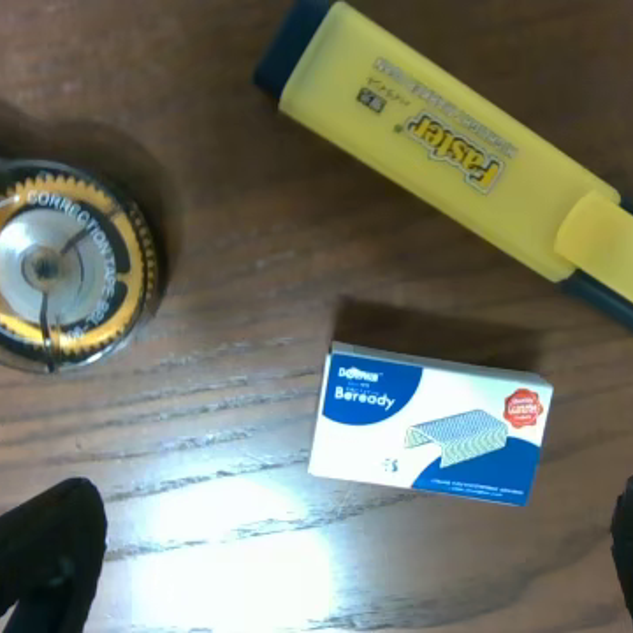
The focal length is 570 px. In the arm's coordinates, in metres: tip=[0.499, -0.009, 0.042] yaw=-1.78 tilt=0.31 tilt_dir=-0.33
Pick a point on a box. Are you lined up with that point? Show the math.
Box: at (429, 424)
Going straight down, the gripper lands at: (345, 448)
Offset right in the image ≈ 0.019 m
Offset up in the image ≈ 0.006 m
Image right, in the arm's axes = (cos(yaw), sin(yaw)) = (cos(-1.78), sin(-1.78)) = (-0.208, -0.978)
Image up, in the arm's axes = (-sin(yaw), cos(yaw)) = (0.978, -0.208)
Move = offset right × image right + offset up × image up = 0.019 × (-0.208, -0.978) + 0.006 × (0.978, -0.208) = (0.002, -0.020) m
Goal = tip + move = (0.499, -0.009) + (0.002, -0.020) = (0.501, -0.029) m
Distance to move = √(0.002² + (-0.020)²) = 0.02010 m
Lined up (within 0.02 m)? 0.02010 ≥ 0.02, so no
